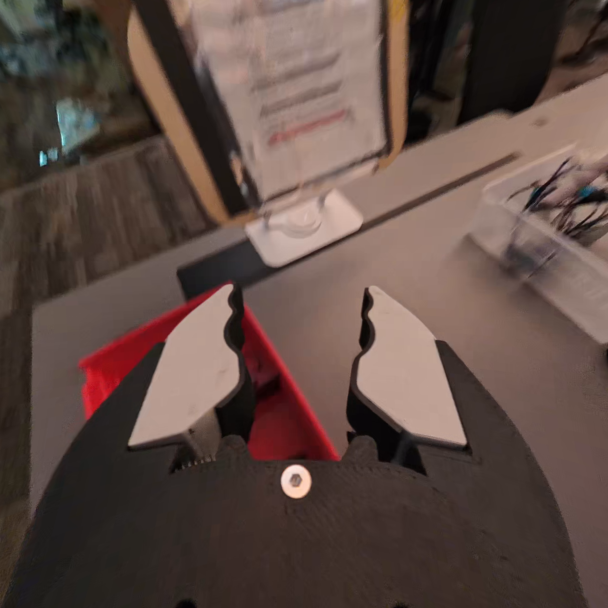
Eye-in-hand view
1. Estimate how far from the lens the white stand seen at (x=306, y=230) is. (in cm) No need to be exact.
53 centimetres
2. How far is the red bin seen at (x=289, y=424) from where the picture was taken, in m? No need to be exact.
0.35 metres
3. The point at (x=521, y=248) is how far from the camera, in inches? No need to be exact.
16 inches
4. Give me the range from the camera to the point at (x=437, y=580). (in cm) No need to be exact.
4 centimetres
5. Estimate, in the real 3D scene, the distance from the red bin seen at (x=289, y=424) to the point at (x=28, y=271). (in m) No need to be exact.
2.11 metres
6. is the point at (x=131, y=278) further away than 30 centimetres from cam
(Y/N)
Y
